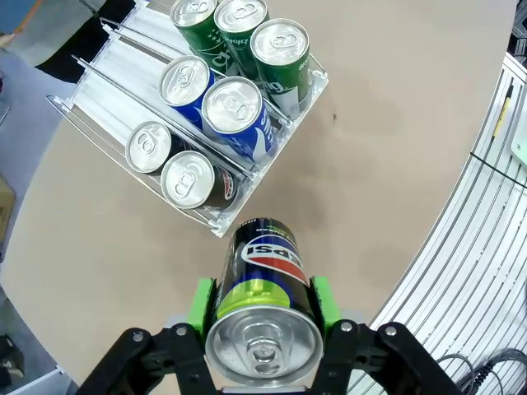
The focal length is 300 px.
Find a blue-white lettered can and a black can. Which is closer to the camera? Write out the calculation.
Blue-white lettered can: pixel (235, 111), depth ≈ 23.8 cm
Black can: pixel (264, 339), depth ≈ 10.6 cm
Compare the depths: 10.6 < 23.8
Answer: black can
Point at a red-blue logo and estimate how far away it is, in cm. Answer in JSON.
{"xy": [272, 251], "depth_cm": 14.8}
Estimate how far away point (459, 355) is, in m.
0.432
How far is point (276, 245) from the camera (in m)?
0.156
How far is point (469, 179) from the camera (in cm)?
45.5
